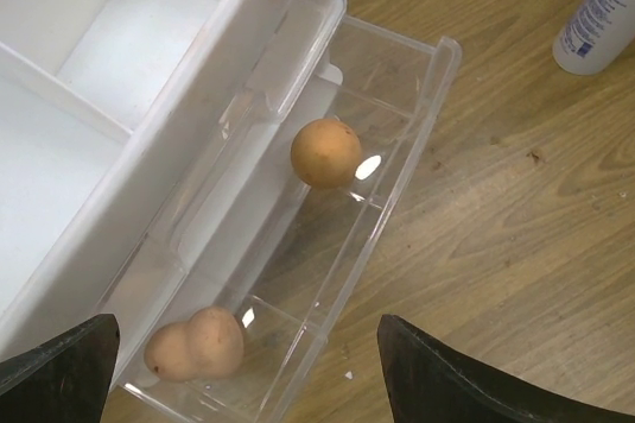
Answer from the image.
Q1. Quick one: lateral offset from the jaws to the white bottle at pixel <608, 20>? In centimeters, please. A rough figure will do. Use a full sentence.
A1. The left/right displacement of the white bottle at pixel <608, 20> relative to the tool tip is 23 cm to the right.

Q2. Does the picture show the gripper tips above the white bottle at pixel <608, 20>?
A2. No.

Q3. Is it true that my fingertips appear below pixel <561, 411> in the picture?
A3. No.

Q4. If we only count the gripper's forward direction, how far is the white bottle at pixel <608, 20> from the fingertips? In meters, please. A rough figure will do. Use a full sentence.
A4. Moving straight along its axis, the tool tip reaches the level of the white bottle at pixel <608, 20> after 0.23 m.

